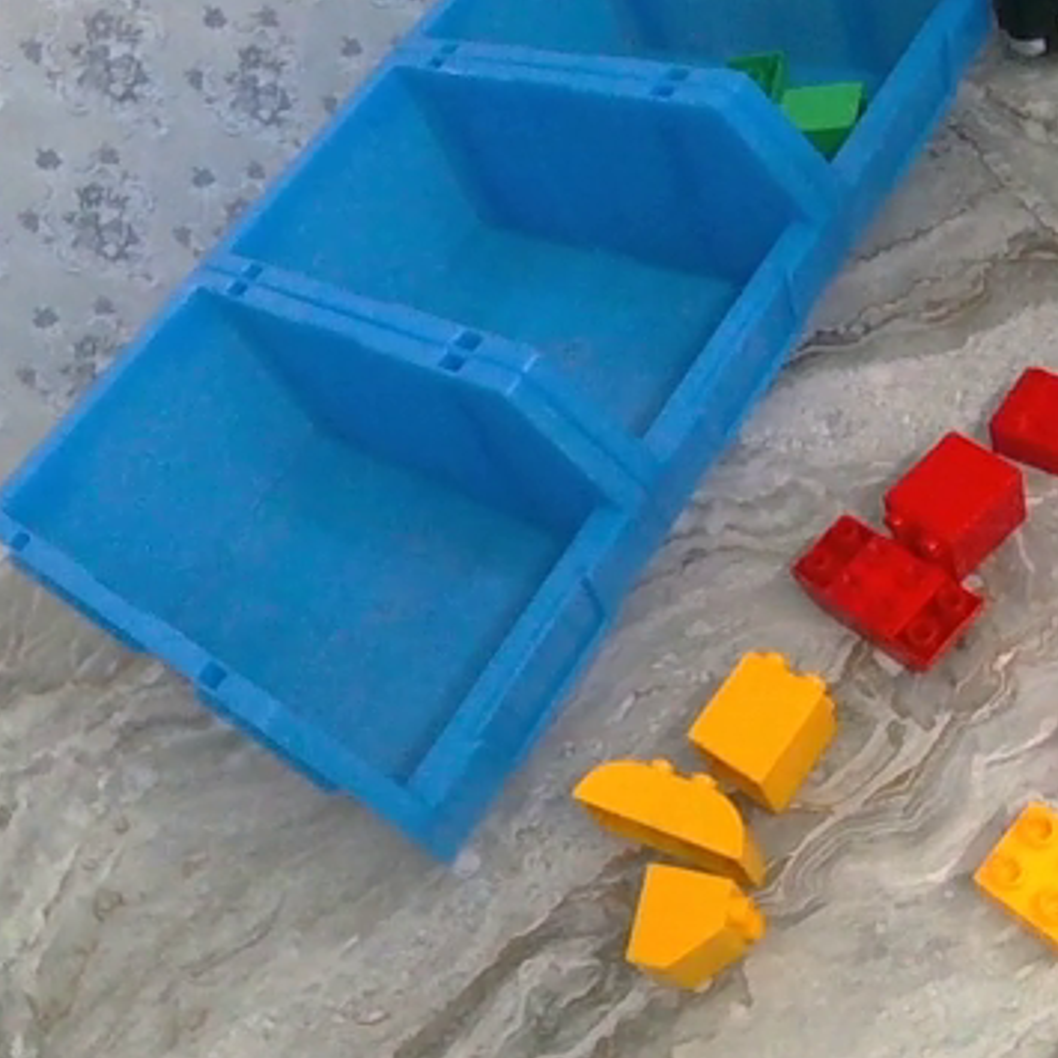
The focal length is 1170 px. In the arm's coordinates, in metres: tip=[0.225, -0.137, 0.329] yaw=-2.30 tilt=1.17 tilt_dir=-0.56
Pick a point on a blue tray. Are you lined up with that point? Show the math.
Blue tray: at (448, 341)
Spot straight below the gripper: below the picture
Error right in the picture ≈ -0.113 m
Error up in the picture ≈ 0.283 m
Picture right, in the arm's axes = (cos(yaw), sin(yaw)) = (cos(-2.30), sin(-2.30)) = (-0.666, -0.746)
Picture up, in the arm's axes = (-sin(yaw), cos(yaw)) = (0.746, -0.666)
Move = error right × picture right + error up × picture up = -0.113 × (-0.666, -0.746) + 0.283 × (0.746, -0.666) = (0.286, -0.104) m
Goal = tip + move = (0.225, -0.137) + (0.286, -0.104) = (0.511, -0.241) m
Length of the move = √(0.286² + (-0.104)²) = 0.304 m
Lined up (within 0.02 m)? 0.304 ≥ 0.02, so no
